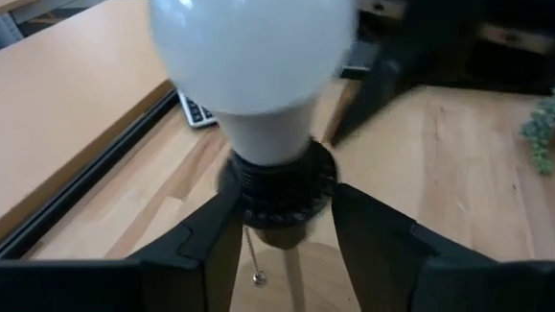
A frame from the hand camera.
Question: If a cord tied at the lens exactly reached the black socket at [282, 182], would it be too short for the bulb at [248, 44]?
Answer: no

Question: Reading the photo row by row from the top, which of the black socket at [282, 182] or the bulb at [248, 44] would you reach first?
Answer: the bulb

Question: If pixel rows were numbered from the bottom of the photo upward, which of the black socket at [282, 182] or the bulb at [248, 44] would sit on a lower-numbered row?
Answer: the black socket

